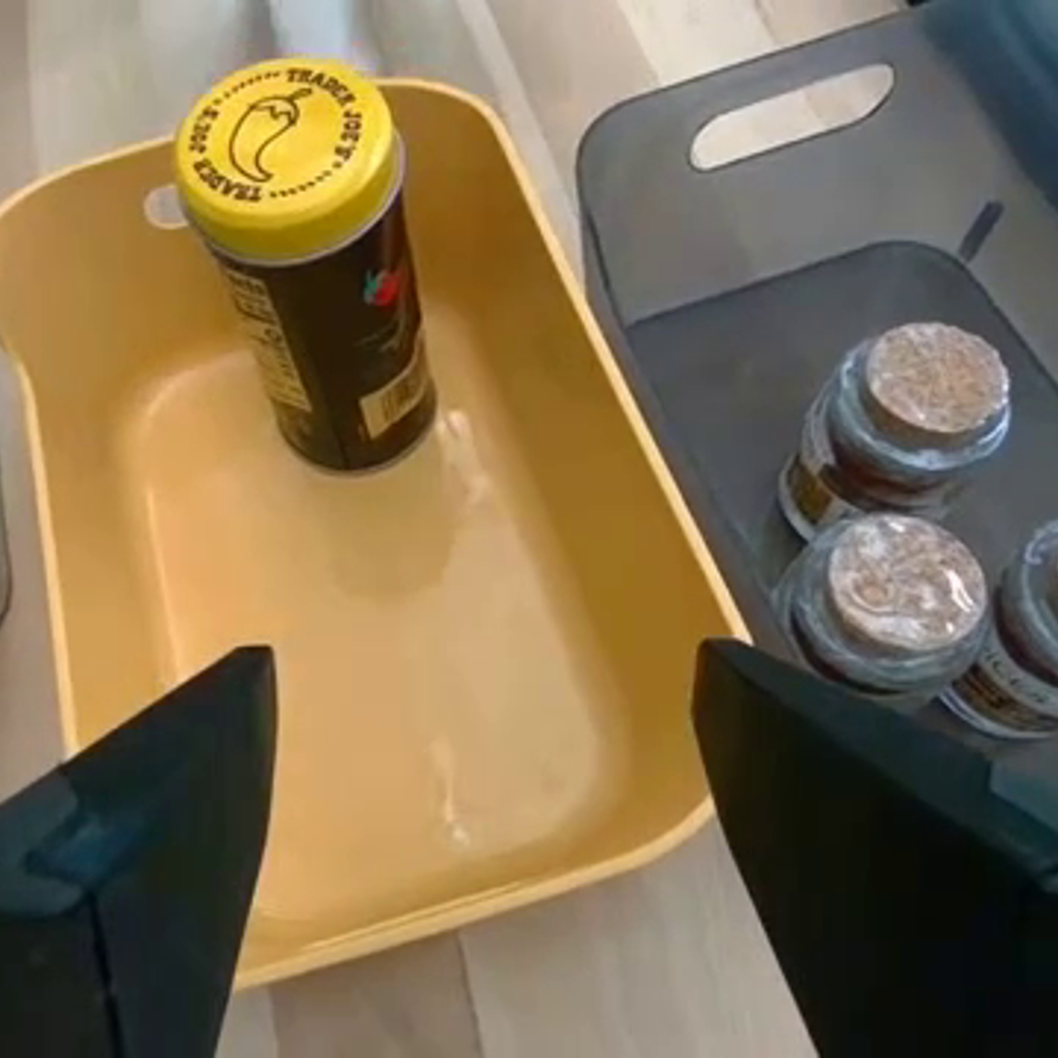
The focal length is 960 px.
would the jar at (312, 265) be more than 80 mm across
Yes or no?
Answer: No
Which is closest to the camera between the yellow tray at (95, 251) and the jar at (312, 265)?
Answer: The jar
Sanity check: how long is the jar at (312, 265) really (mm)?
Answer: About 113 mm
distance from the jar at (312, 265) to the yellow tray at (95, 251) (mm)?
Answer: About 92 mm
